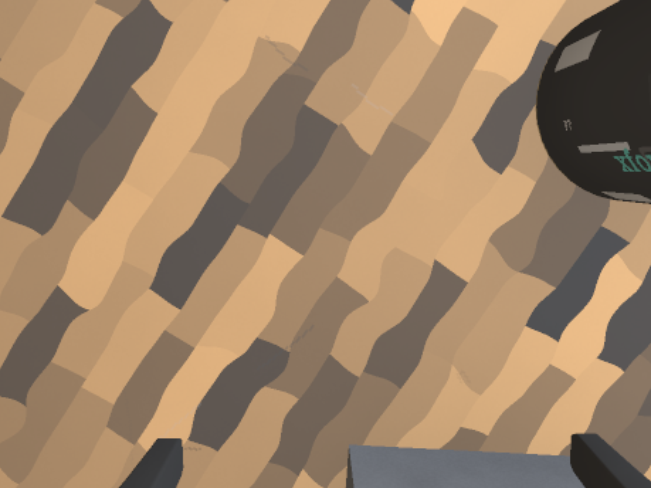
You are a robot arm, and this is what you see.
In camera coordinates, the spot at 128,429 has a depth of 18.1 centimeters.
Relative to the camera, the spot at 417,311 sits at a depth of 17.8 centimeters.
In camera coordinates, the spot at 265,457 has a depth of 18.3 centimeters.
The camera is separated from the spot at 346,309 by 17.8 centimeters.
The camera depth at the spot at 509,111 is 17.2 centimeters.
The image puts the spot at 532,441 at a depth of 18.4 centimeters.
From where the picture was taken, the spot at 75,109 is about 17.0 centimeters away.
